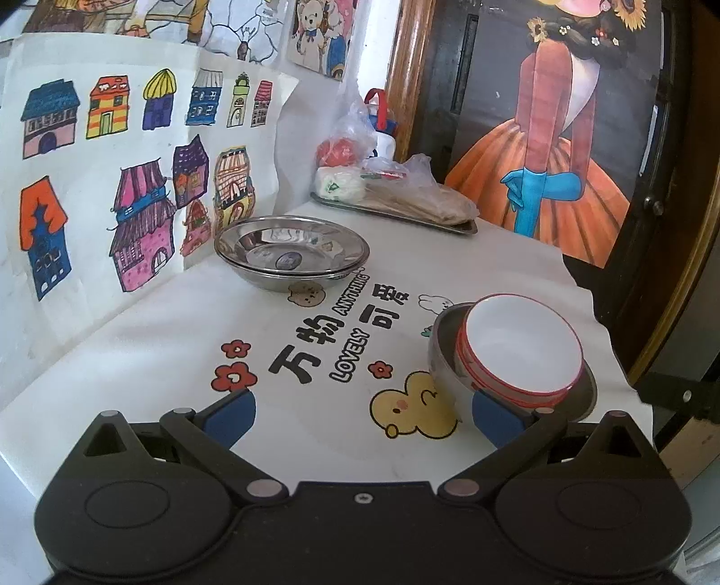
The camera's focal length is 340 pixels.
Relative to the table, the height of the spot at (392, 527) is 0.115 m.
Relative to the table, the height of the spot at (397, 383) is 0.000 m.
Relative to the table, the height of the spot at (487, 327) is 0.056 m.
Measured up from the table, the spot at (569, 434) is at 0.109 m.
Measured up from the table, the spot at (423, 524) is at 0.115 m.
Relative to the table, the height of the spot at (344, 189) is 0.038 m.
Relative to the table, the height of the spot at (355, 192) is 0.034 m.
